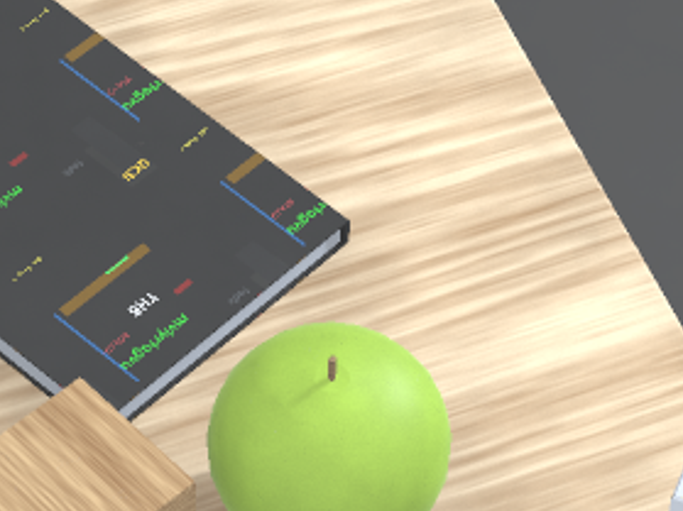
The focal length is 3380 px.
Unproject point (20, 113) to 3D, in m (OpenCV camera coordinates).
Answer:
(-0.115, -0.051, 1.218)

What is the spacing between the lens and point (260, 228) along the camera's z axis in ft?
3.899

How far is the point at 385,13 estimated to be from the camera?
127.0 cm

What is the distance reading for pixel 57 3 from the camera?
4.108 feet

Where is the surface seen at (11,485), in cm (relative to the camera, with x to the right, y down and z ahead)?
(-10.4, 7.2, 107.0)

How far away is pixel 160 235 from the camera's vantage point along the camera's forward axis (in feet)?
3.889

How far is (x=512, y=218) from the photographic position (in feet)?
3.972

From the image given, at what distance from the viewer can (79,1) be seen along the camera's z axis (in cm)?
126.9

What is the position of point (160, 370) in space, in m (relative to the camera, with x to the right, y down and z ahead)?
(-0.061, 0.039, 1.150)

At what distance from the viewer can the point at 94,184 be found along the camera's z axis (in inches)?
47.19

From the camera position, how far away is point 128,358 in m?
1.153

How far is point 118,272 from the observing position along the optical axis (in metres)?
1.175
